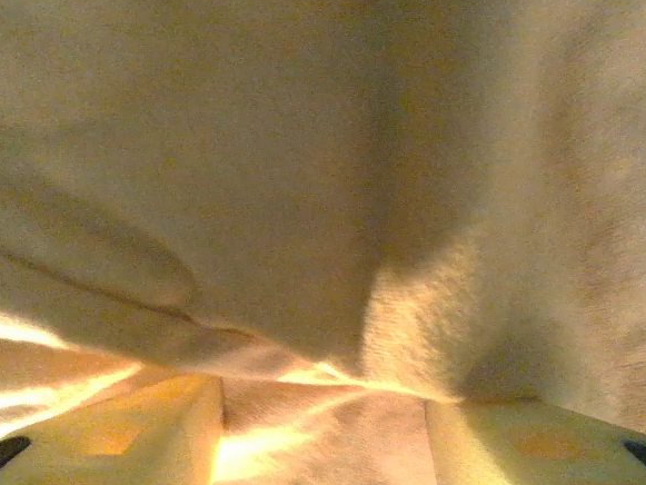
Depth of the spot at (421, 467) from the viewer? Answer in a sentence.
In camera coordinates, the spot at (421, 467) has a depth of 107 millimetres.
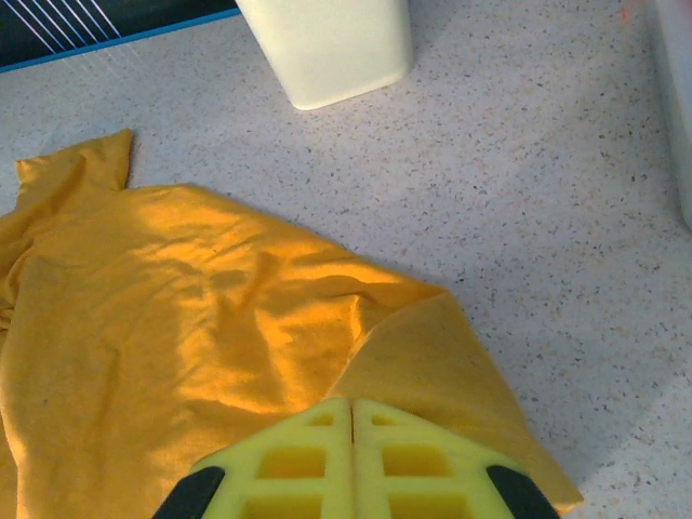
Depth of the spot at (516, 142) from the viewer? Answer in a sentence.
In camera coordinates, the spot at (516, 142) has a depth of 309 millimetres.
